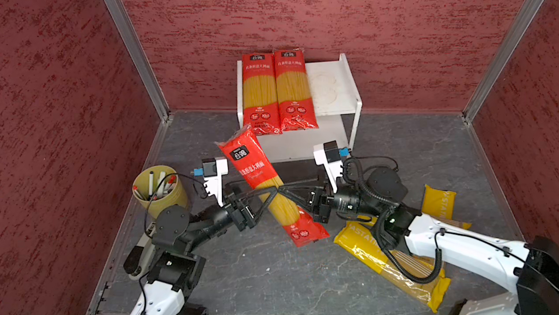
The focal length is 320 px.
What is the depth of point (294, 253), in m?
0.891
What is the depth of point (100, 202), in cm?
88.6
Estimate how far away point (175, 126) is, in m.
1.201
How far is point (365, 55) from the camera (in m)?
1.060
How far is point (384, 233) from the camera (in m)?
0.592
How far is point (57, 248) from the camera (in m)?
0.731
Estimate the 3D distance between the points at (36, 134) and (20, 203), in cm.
14.1
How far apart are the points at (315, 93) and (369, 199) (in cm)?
34.8
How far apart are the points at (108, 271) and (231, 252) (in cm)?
35.9
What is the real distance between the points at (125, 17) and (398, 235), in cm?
96.6
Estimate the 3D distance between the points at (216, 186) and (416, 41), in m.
0.787
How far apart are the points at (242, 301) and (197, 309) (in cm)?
16.4
